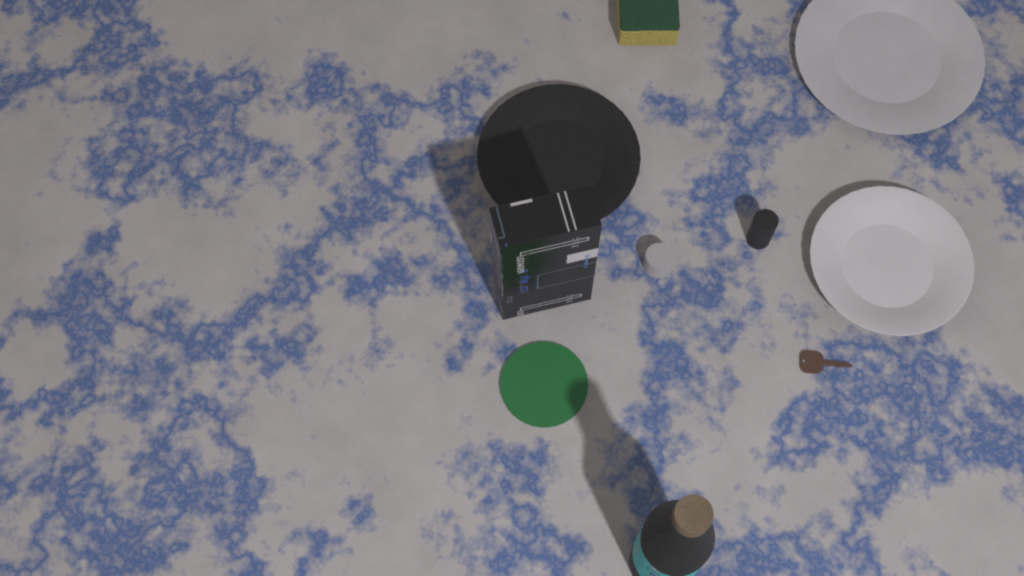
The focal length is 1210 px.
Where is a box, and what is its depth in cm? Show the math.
Position in the image: (545, 251)
Edges: (492, 264), (599, 240)
Span in pixels = sqrt((599 - 492)^2 + (264 - 240)^2) = 110 px
True span ≈ 10.0 cm
Depth = focal length * true span / span in pixels = 1210 * 10.0 / 110 = 110.0 cm
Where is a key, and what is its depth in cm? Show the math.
Position in the image: (818, 362)
Edges: (799, 360), (851, 366)
Span in pixels = sqrt((851 - 799)^2 + (366 - 360)^2) = 52 px
True span ≈ 5.1 cm
Depth = focal length * true span / span in pixels = 1210 * 5.1 / 52 = 118.7 cm
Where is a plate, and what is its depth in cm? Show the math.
Position in the image: (890, 62)
Edges: (798, 67), (984, 67)
Span in pixels = 984 - 798 = 186 px
True span ≈ 20.1 cm
Depth = focal length * true span / span in pixels = 1210 * 20.1 / 186 = 130.8 cm
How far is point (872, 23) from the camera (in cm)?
134.5
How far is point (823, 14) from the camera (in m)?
1.341
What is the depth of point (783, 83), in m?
1.322
